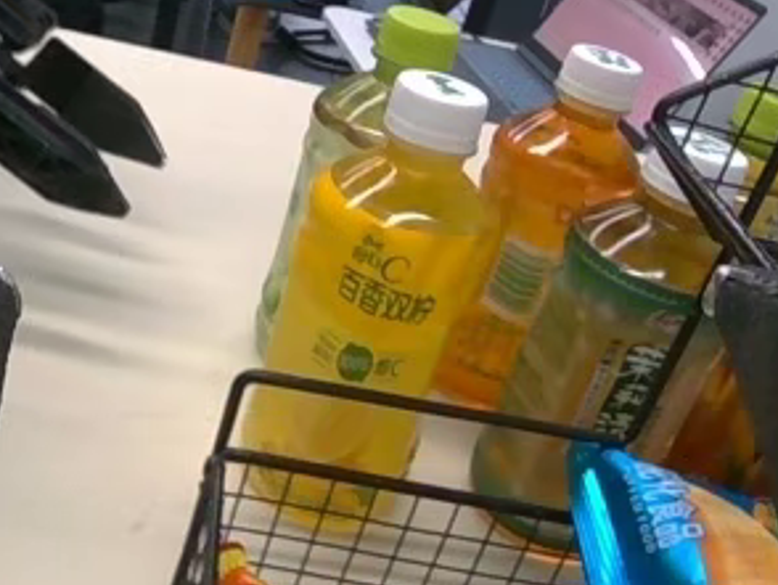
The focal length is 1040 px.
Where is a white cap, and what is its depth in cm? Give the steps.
Pixel: (437, 112)
Edges: (390, 96), (480, 126)
Size in pixels = √((480 − 390)² + (126 − 96)²) = 95 px
True size ≈ 3.0 cm
Distance = focal length × true size ÷ size in pixels = 1040 × 3.0 ÷ 95 = 32.8 cm
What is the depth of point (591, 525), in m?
0.290
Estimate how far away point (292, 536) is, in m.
0.360
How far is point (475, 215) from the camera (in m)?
0.338
